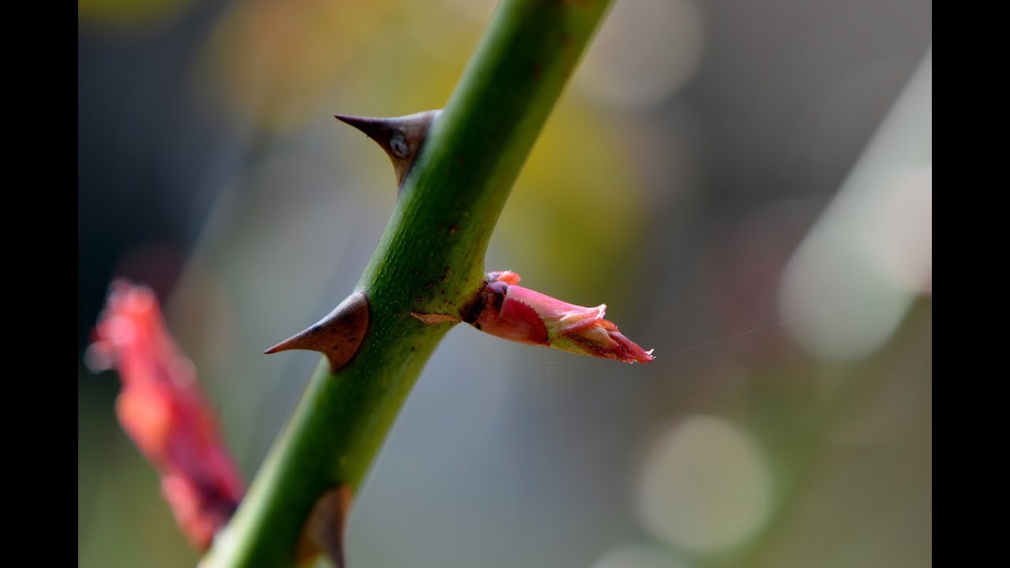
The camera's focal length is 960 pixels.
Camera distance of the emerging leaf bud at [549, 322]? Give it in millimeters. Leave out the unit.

56

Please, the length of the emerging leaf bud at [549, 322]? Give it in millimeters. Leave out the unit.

11

